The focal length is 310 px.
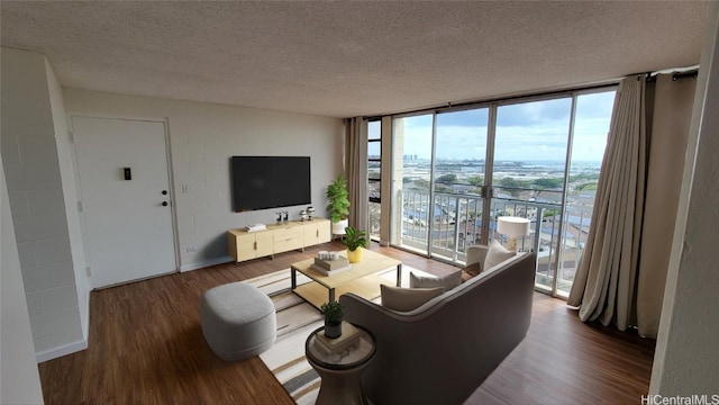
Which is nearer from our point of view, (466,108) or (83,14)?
(83,14)

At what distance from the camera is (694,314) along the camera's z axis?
0.41 metres

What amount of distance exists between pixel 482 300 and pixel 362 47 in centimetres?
181

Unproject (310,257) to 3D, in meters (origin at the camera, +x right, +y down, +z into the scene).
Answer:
(-0.75, 0.84, 4.77)

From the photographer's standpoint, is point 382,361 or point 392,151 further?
point 392,151

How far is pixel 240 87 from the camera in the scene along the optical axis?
3.20 meters

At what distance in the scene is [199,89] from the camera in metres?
3.33

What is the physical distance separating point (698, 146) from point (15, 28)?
295cm

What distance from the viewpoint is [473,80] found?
9.48ft

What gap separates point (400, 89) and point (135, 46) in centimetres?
228

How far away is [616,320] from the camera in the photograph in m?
2.91

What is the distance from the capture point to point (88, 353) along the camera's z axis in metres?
2.45

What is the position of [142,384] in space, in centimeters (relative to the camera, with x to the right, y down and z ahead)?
(-149, 124, 212)

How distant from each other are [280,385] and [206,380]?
52 cm

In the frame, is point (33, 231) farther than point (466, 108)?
No

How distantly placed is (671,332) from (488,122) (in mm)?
3864

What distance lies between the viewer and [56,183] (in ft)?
7.63

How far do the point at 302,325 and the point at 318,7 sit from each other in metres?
2.52

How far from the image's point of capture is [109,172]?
3568 mm

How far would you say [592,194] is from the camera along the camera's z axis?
10.5ft

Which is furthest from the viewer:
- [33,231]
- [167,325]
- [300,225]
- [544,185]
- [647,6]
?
[300,225]

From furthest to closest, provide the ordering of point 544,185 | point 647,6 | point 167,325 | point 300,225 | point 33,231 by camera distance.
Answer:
1. point 300,225
2. point 544,185
3. point 167,325
4. point 33,231
5. point 647,6

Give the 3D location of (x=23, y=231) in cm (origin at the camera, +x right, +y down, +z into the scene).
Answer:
(-243, 21, 224)
